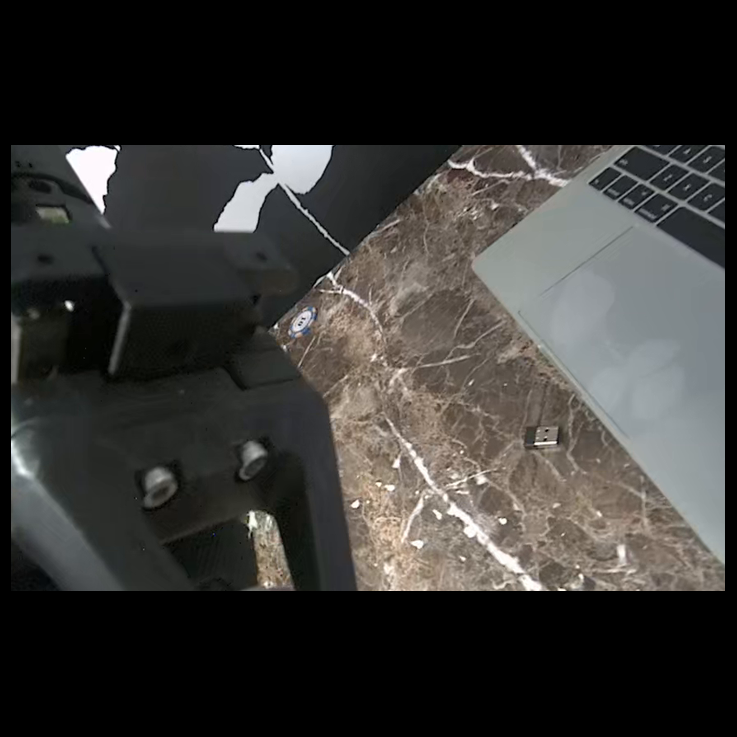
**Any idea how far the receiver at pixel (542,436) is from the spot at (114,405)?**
0.319 m

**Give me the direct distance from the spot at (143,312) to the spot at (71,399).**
0.019 m

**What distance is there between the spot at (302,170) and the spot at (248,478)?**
0.595 m

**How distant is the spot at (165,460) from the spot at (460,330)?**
0.407 m

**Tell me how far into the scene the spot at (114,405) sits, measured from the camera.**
0.090 m

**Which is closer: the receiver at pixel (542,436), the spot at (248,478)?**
The spot at (248,478)

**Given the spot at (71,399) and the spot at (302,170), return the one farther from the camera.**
The spot at (302,170)

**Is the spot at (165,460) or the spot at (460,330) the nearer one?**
The spot at (165,460)

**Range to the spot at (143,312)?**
0.088 m

